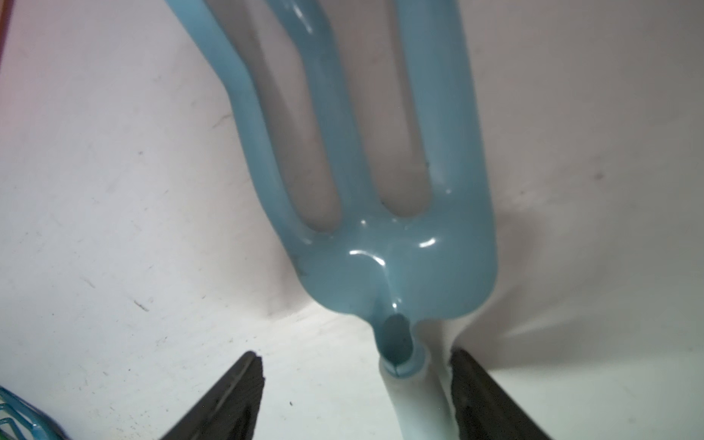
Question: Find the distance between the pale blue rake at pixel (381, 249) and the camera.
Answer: 7.7 centimetres.

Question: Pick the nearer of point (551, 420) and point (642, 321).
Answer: Point (642, 321).

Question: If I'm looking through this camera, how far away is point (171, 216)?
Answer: 9.8 centimetres.

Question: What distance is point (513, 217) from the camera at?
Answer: 7.0 centimetres.

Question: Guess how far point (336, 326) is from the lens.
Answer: 10.3 centimetres.

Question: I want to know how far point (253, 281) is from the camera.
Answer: 10.3 centimetres.

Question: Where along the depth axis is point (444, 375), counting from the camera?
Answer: 9.8 centimetres.

